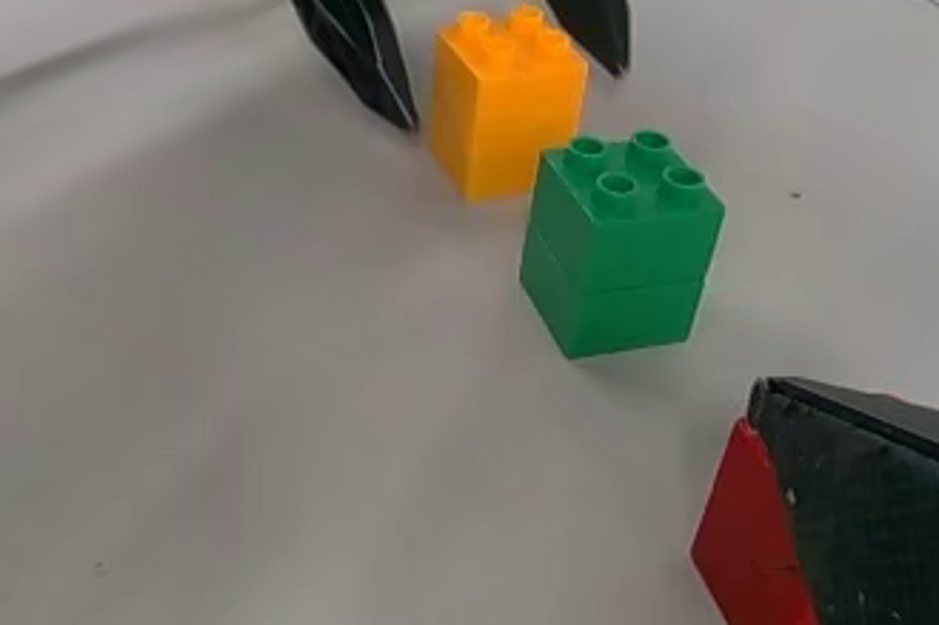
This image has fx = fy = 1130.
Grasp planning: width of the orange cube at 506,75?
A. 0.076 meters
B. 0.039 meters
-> B
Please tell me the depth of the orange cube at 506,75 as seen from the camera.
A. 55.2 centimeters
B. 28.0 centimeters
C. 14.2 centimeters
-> B
